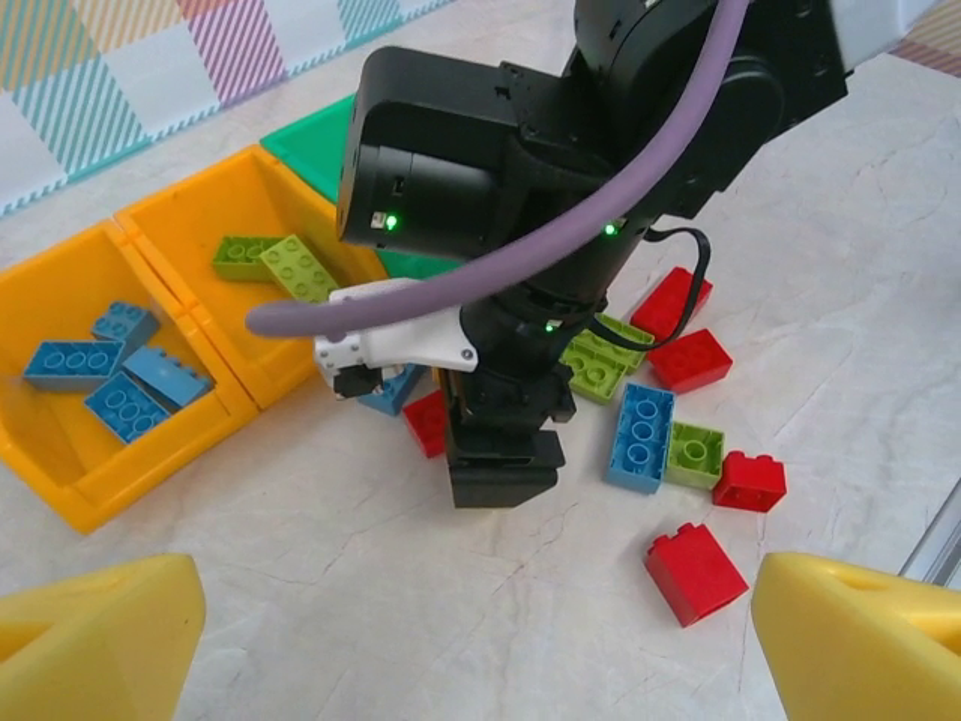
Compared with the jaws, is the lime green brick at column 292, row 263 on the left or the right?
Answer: Left!
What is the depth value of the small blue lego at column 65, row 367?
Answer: About 16.2 inches.
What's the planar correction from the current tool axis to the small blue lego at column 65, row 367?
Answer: You'd move 11.3 inches left and 4.4 inches down.
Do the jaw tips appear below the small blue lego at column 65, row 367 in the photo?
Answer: Yes.
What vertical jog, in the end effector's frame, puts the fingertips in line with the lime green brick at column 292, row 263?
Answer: It's 2.1 inches down.
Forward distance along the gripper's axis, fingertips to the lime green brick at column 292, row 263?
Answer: 14.1 inches in the pointing direction.
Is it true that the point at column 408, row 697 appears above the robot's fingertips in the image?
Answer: No.
